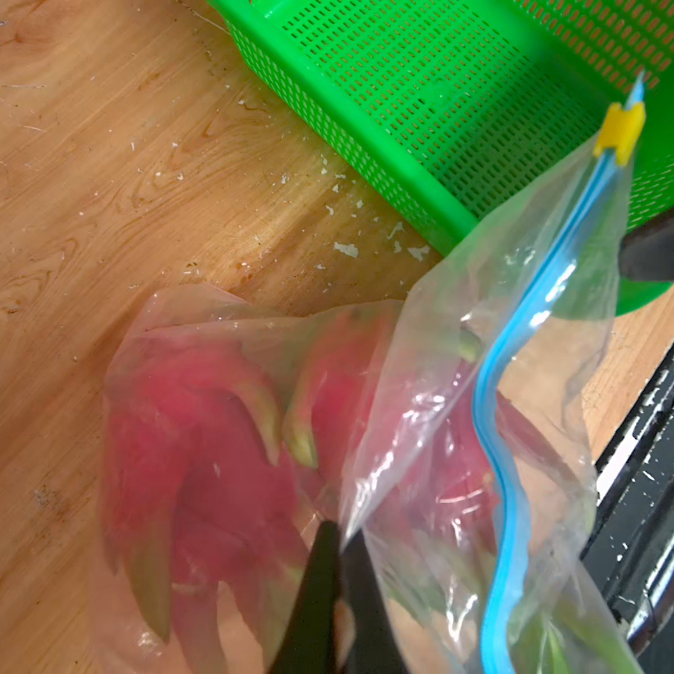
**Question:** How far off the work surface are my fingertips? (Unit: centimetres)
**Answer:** 16.9

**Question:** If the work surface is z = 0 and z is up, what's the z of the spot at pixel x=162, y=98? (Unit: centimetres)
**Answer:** 0.0

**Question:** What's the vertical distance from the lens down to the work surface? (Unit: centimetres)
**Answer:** 27.3

